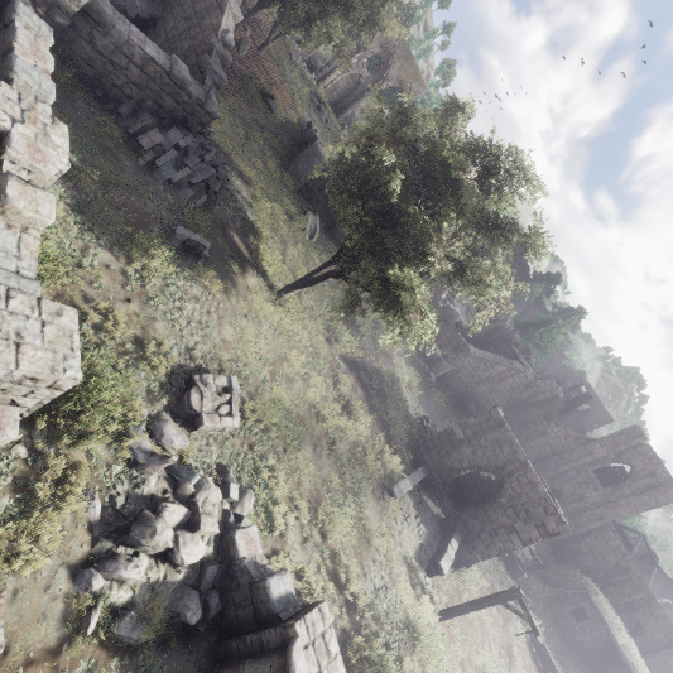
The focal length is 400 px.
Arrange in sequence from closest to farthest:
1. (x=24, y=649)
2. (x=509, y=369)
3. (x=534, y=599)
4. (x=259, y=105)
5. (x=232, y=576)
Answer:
(x=24, y=649)
(x=232, y=576)
(x=259, y=105)
(x=534, y=599)
(x=509, y=369)

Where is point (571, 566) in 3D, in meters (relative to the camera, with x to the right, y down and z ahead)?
(18.22, 17.81, 33.63)

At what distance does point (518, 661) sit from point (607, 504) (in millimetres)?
18708

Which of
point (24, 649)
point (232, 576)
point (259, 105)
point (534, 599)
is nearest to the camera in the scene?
point (24, 649)

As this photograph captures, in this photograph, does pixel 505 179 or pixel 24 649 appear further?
pixel 505 179

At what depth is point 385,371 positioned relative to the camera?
862 inches

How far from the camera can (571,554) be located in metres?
36.3

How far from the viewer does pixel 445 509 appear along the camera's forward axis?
23579 millimetres

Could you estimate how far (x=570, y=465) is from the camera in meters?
36.9

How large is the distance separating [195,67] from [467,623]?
25805 mm

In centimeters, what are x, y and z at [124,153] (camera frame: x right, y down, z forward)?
(-638, -552, 1152)

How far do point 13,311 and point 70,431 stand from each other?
2762mm

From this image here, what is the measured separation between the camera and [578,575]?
105 feet

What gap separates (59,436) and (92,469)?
2.65 feet

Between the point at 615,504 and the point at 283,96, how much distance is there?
137 ft

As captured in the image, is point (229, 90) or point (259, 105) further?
point (259, 105)

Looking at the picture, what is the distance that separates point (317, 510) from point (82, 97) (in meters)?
13.7

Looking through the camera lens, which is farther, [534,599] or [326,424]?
[534,599]

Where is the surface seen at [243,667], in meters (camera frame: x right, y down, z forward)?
(-1.69, 5.86, 7.41)

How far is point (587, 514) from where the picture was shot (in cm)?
3600

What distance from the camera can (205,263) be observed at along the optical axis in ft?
41.6

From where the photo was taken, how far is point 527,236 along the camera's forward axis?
12.3 meters

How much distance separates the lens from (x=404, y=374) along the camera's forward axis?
27.0 m
